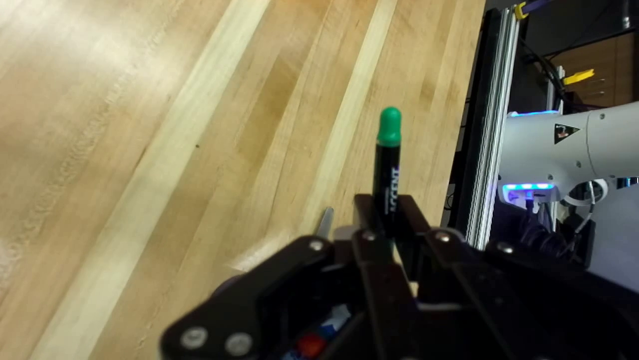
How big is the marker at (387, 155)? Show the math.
Actual span ≈ 4.6 cm
Opposite edges: (383, 221), (390, 107)
Span in the image = sqrt((390 - 383)^2 + (221 - 107)^2) = 114 px
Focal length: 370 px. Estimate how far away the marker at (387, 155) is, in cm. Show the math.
Depth = focal length * actual span / span in the image = 370 * 4.6 / 114 = 14.9 cm
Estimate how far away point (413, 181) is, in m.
0.42
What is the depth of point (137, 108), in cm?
23.4
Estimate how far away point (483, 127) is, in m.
0.66
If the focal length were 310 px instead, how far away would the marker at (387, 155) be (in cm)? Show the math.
Depth = focal length * actual span / span in the image = 310 * 4.6 / 114 = 12.5 cm
